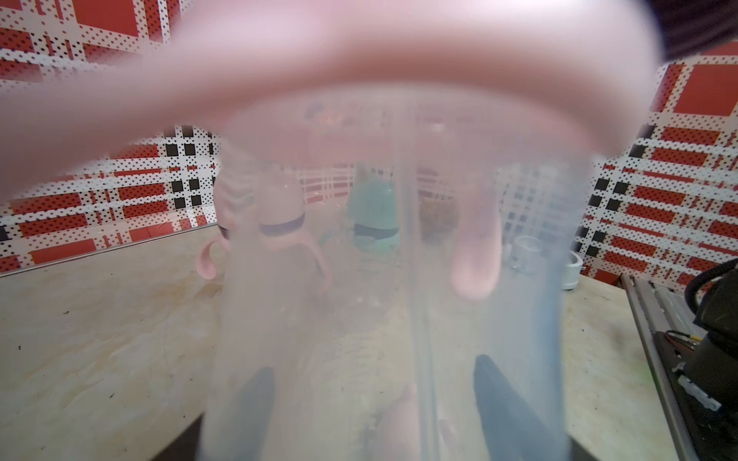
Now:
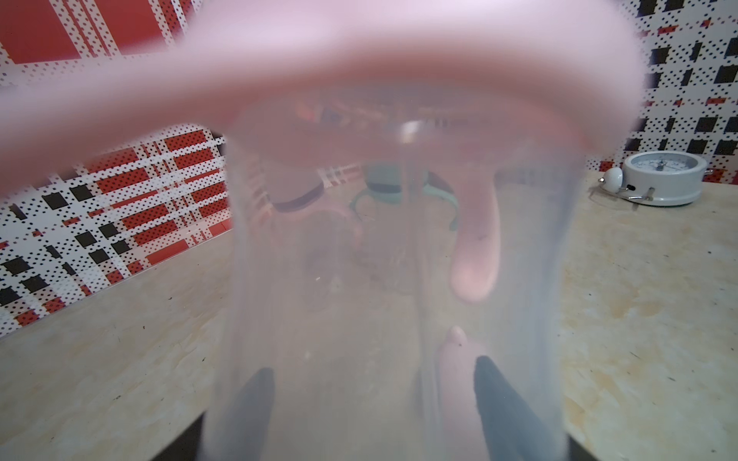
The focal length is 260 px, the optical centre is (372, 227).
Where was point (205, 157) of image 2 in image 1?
[148, 153]
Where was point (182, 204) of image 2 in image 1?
[103, 199]
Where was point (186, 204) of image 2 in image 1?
[107, 199]
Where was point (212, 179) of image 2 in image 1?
[149, 179]
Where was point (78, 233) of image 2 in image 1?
out of view
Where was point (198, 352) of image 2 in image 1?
[104, 386]
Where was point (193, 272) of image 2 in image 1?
[104, 282]
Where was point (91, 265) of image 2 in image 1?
out of view
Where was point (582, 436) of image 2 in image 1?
out of view
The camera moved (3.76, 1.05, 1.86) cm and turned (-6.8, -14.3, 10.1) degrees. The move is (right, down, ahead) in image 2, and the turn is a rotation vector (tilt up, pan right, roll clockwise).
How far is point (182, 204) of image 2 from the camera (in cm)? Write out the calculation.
Same point in image 1: (103, 199)
Lens distortion: small
With the camera's turn undone = (103, 199) rotated by (6.8, 14.3, -10.1) degrees = (207, 210)
Parallax in x = 207 - 182 = 25 px
Pixels from centre = 207 - 372 = -165 px
Depth = (focal length * move right - pixels from centre * move ahead) / parallax = (260 * 3.76 - (-165) * 1.86) / 25 = (977.6 - (-306.9)) / 25 = 1284.5 / 25 = 51.4 cm
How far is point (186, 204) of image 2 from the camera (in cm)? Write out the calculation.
Same point in image 1: (107, 199)
Lens distortion: small
With the camera's turn undone = (107, 199) rotated by (6.8, 14.3, -10.1) degrees = (210, 209)
Parallax in x = 210 - 186 = 24 px
Pixels from centre = 210 - 372 = -162 px
Depth = (focal length * move right - pixels from centre * move ahead) / parallax = (260 * 3.76 - (-162) * 1.86) / 24 = (977.6 - (-301.32)) / 24 = 1278.92 / 24 = 53.3 cm
